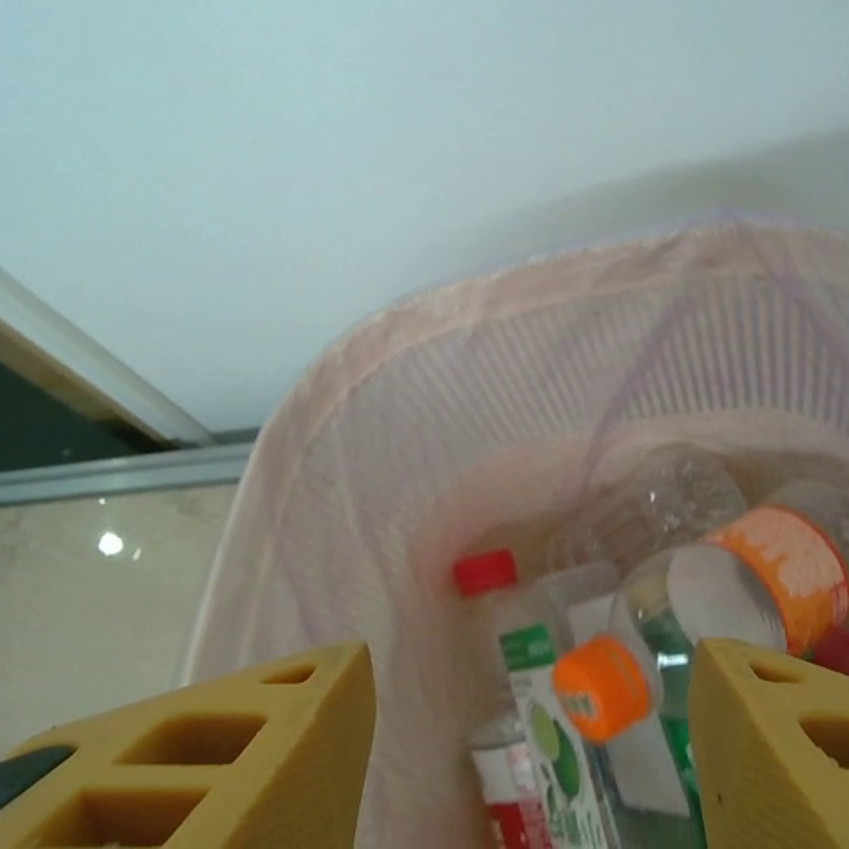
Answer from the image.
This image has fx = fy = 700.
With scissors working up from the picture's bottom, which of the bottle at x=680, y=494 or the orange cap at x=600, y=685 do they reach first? the orange cap
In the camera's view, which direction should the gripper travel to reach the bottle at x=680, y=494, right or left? right
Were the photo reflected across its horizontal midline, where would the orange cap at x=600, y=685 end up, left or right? right
